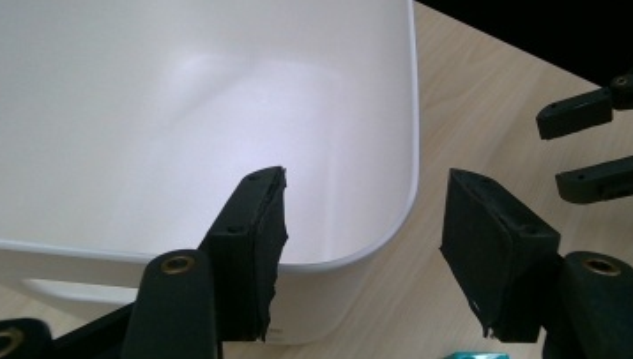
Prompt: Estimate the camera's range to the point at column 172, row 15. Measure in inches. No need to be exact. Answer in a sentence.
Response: From where the picture was taken, the point at column 172, row 15 is about 13 in away.

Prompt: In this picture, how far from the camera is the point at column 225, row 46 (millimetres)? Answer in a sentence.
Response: The point at column 225, row 46 is at a depth of 353 mm.

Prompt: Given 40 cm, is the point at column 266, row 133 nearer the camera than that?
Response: yes

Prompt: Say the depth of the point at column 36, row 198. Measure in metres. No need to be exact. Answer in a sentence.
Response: The point at column 36, row 198 has a depth from the camera of 0.21 m.

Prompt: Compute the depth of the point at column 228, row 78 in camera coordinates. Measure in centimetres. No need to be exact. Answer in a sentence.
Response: Looking through the camera, the point at column 228, row 78 is about 34 cm away.

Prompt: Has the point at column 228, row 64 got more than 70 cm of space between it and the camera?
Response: no

